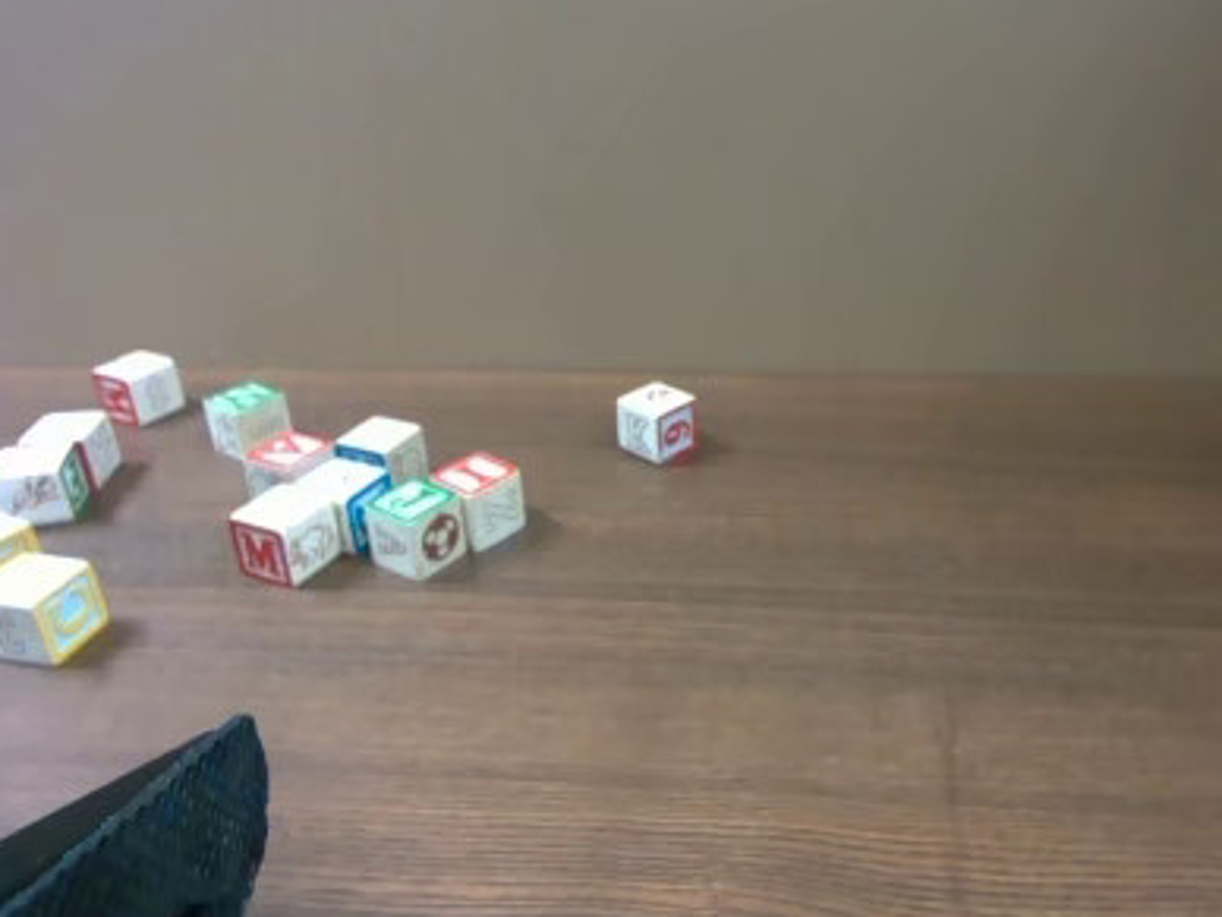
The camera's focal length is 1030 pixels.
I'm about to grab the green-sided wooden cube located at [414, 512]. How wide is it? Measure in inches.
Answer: 1.5
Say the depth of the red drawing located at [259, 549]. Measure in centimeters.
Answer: 42.8
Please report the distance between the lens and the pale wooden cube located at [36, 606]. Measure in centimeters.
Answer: 37.4
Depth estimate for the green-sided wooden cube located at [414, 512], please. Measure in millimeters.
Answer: 429
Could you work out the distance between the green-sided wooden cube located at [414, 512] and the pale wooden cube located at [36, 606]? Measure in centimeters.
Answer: 13.7
